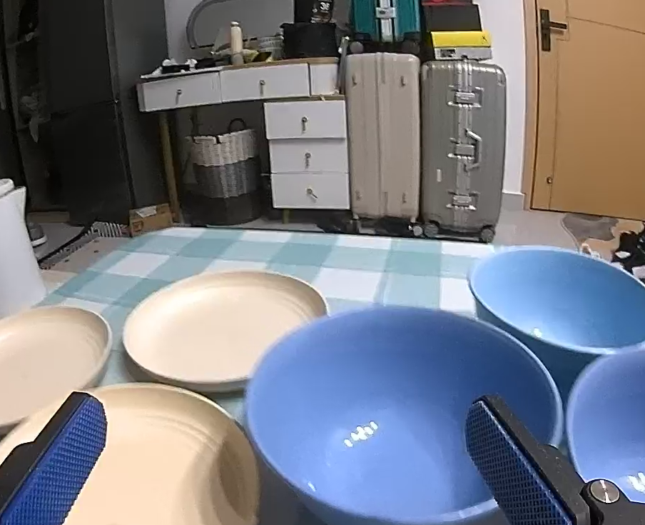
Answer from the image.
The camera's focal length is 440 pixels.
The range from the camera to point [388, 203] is 2.03 m.
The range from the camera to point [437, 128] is 1.83 m.
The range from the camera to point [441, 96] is 1.77 m.
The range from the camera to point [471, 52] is 1.80 m.
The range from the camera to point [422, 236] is 2.05 m.
